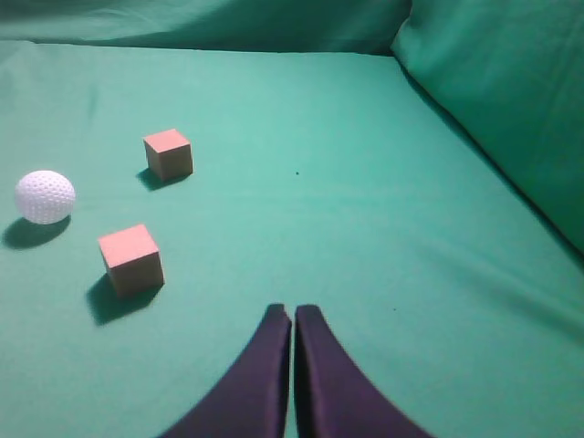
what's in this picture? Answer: a pale dimpled ball and two reddish blocks sit on a green surface, with a dark gripper part poking in at the bottom.
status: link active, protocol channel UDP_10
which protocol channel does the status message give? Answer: the protocol channel is UDP_10.
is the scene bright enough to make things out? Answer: yes, it's fairly bright and clear
farther from camera: point 459,139 or point 522,301? Format: JSON Answer: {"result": "point 459,139"}
Estimate how far from the lens the point seen at 511,101 is. (Unit: centimeters) Format: JSON Answer: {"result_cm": 41.3}
Taking 10 centimetres as the threshold, is the ball seen at 45,195 beyond it from the camera? Format: JSON Answer: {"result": true}
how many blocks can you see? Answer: two blocks
